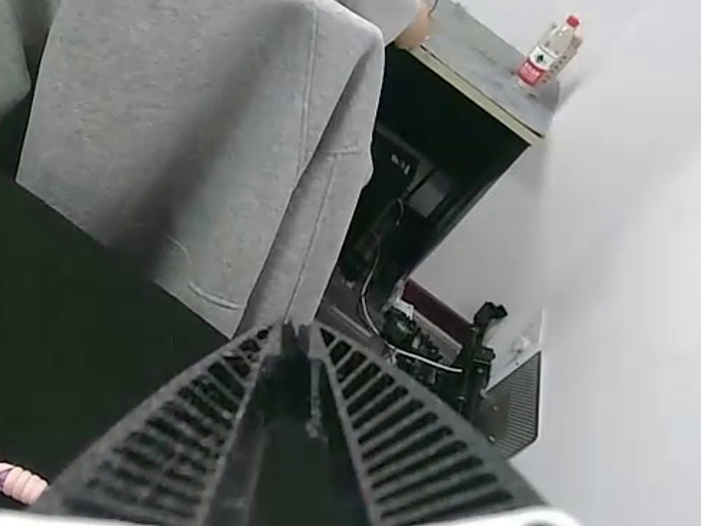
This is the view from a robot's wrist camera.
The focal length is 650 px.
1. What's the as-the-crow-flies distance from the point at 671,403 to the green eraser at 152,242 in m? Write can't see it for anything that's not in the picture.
can't see it
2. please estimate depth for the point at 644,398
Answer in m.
1.070 m
